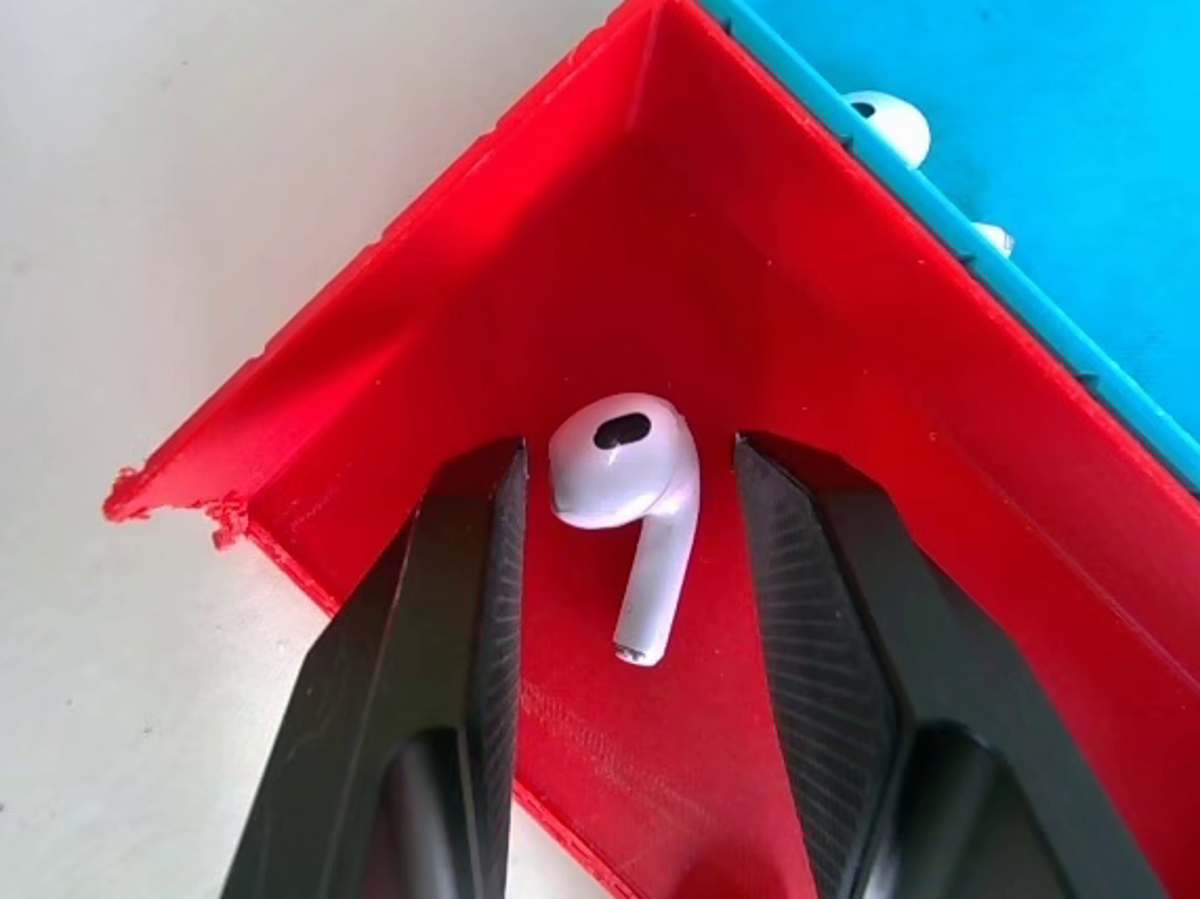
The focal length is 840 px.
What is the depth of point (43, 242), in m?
0.112
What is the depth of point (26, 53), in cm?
11.6
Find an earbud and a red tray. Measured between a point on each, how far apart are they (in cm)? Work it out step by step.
Earbud: pixel (623, 456), depth ~ 10.0 cm
Red tray: pixel (658, 232), depth ~ 11.6 cm
Difference in the image plane ~ 3.1 cm
Depth difference = 11.6 - 10.0 = 1.6 cm
Distance = sqrt(difference in the image plane**2 + depth difference**2) = sqrt(3.1**2 + 1.6**2) = 3.5 cm
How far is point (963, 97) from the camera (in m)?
0.134
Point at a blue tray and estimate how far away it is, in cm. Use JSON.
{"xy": [1079, 47], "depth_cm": 13.8}
